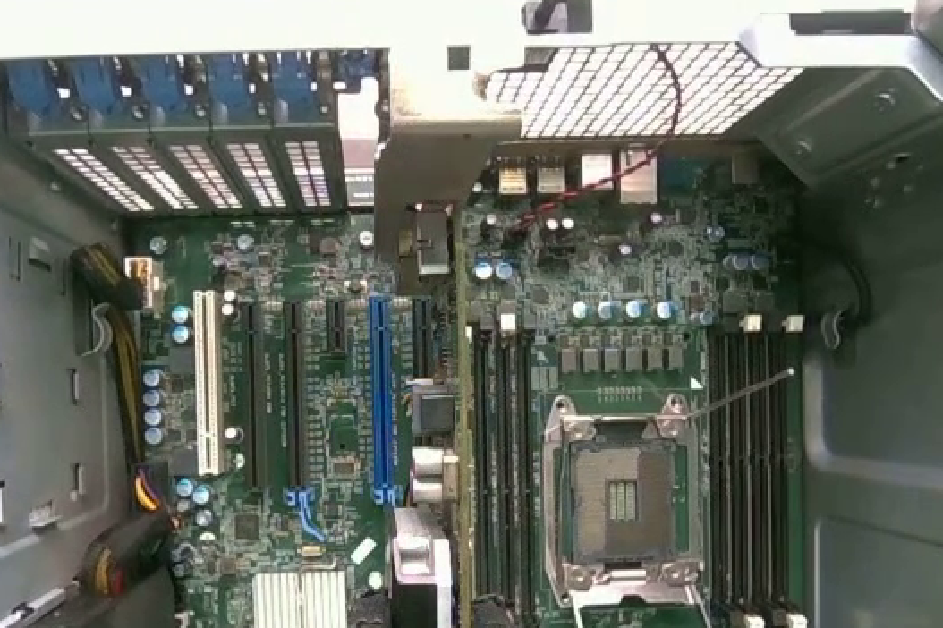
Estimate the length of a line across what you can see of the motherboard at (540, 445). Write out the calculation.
Physical span ~ 31.7 cm
Opposite edges: (147, 453), (798, 441)
Span in pixels = sqrt((798 - 147)**2 + (453 - 441)**2) = 651 px
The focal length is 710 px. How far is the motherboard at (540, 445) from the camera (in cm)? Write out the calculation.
Depth = focal length * physical span / span in pixels = 710 * 31.7 / 651 = 34.6 cm
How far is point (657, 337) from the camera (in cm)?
34.1
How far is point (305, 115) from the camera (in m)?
0.231
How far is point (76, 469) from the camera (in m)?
0.282
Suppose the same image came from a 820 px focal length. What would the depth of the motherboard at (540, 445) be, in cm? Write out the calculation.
Depth = focal length * physical span / span in pixels = 820 * 31.7 / 651 = 39.9 cm
